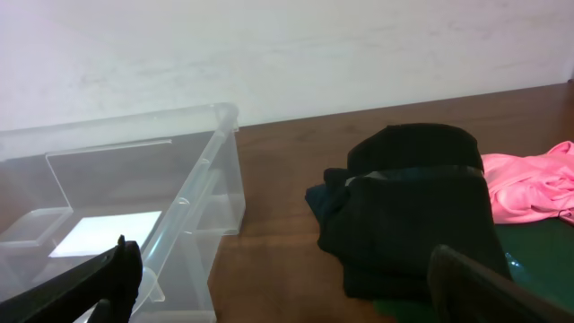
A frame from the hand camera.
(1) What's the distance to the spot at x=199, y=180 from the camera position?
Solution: I'd estimate 21.0 centimeters.
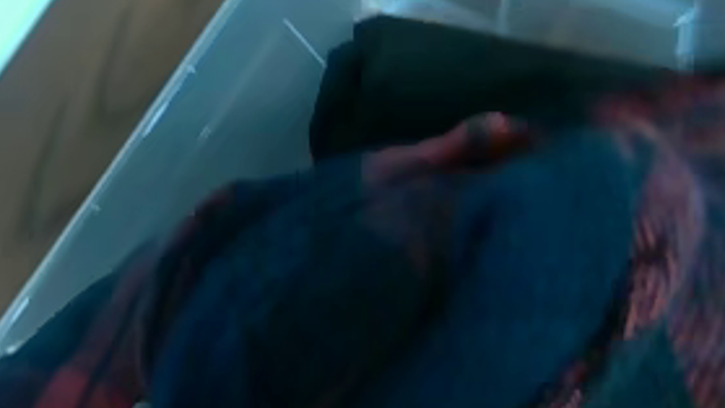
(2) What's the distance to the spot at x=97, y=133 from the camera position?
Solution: I'd estimate 55.4 centimeters.
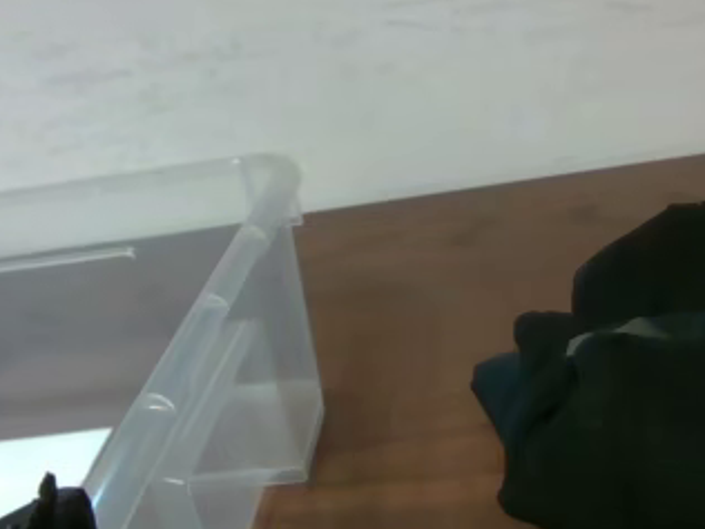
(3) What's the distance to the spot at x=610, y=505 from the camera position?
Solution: I'd estimate 19.6 centimeters.
